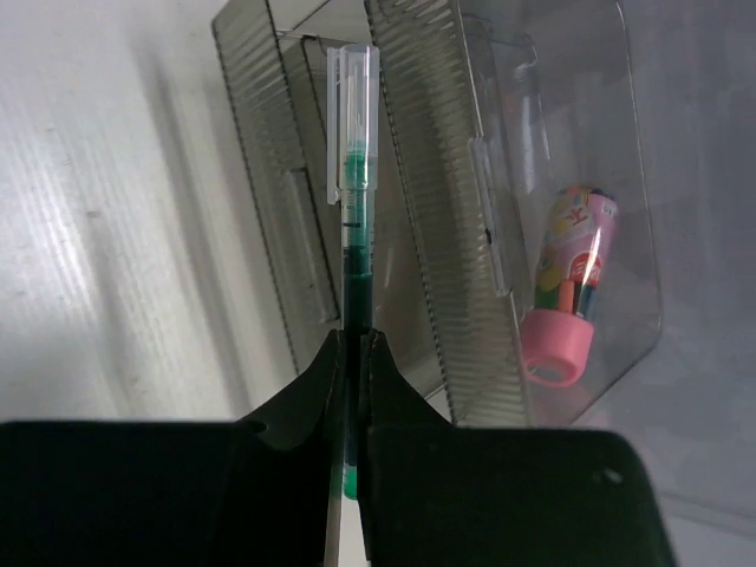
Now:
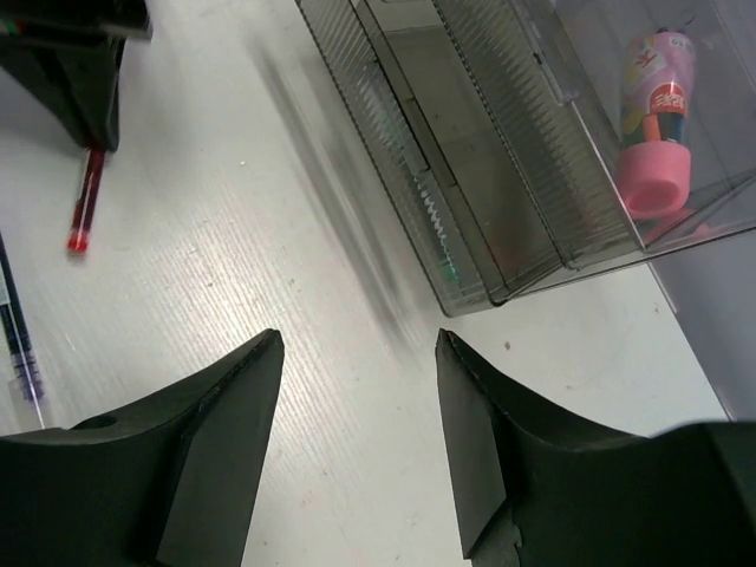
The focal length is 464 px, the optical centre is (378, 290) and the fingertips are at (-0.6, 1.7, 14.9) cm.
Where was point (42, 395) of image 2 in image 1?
out of view
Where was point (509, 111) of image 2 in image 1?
[441, 265]
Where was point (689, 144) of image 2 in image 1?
[594, 318]
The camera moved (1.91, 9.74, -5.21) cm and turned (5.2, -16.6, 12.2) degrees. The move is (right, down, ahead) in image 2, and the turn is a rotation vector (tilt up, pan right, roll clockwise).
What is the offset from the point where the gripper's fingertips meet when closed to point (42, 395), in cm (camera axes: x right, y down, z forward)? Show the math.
Match in image 1: out of view, so can't triangulate
Estimated depth ≈ 24.5 cm
Right of the camera ≈ -18.0 cm
Down from the camera ≈ 5.6 cm
From the fingertips = (right, down, depth) - fingertips = (-18.0, 5.6, 24.5) - (-0.6, 1.7, 14.9) = (-17.4, 3.9, 9.6) cm
Between the fingers? no
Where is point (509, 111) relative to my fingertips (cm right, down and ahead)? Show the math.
Match in image 1: (441, 265)
Lens distortion: small
With the camera's turn undone = (441, 265) rotated by (-5.2, 16.6, -12.2) degrees = (584, 278)
Parallax in y = 278 - 111 = 167 px
Pixels from centre = 278 - 290 = -12 px
Depth = (focal length * move down - pixels from centre * move ahead) / parallax = (464 * 9.74 - (-12) * (-5.21)) / 167 = (4519.36 - 62.52) / 167 = 4456.84 / 167 = 26.7 cm
Right of the camera = (x - centre x) * depth / focal length = (509 - 378) * 26.7 / 464 = 7.5 cm
Down from the camera = (y - centre y) * depth / focal length = (111 - 290) * 26.7 / 464 = -10.3 cm
From the fingertips = (right, down, depth) - fingertips = (7.5, -10.3, 26.7) - (-0.6, 1.7, 14.9) = (8.1, -12.0, 11.8) cm
Between the fingers? no
